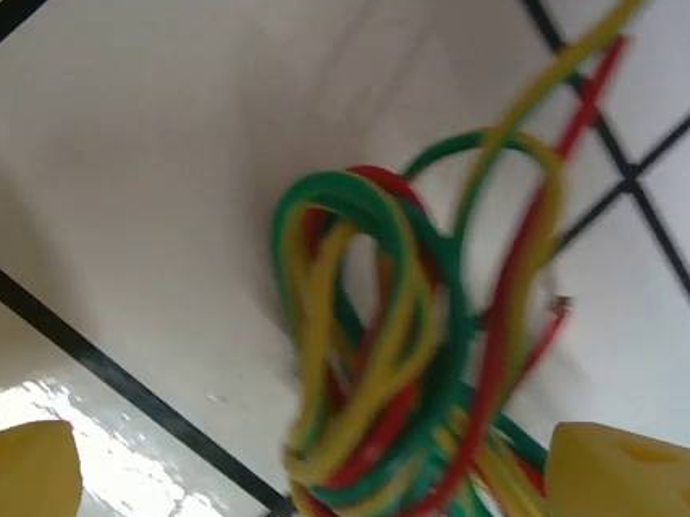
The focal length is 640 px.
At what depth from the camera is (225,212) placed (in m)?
0.108

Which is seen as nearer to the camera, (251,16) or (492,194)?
(251,16)

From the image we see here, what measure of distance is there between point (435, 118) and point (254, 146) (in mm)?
34

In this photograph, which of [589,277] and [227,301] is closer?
[227,301]

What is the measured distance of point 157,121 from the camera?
9.8cm

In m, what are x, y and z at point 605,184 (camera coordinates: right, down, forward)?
(0.054, -0.015, 0.136)

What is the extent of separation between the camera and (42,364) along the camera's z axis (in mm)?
105

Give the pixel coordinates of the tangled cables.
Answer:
(412, 361)

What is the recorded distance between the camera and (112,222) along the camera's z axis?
10.1 cm

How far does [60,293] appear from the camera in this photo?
102 millimetres

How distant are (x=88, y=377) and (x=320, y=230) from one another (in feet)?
0.157

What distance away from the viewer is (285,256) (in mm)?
106

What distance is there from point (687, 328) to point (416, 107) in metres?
0.095

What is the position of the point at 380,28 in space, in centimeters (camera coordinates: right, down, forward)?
(0.6, -3.9, 10.6)

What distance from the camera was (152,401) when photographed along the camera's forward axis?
11.5 cm

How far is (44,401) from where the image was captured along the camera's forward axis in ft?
0.353

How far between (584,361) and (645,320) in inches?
0.71

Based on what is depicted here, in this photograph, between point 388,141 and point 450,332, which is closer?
point 450,332
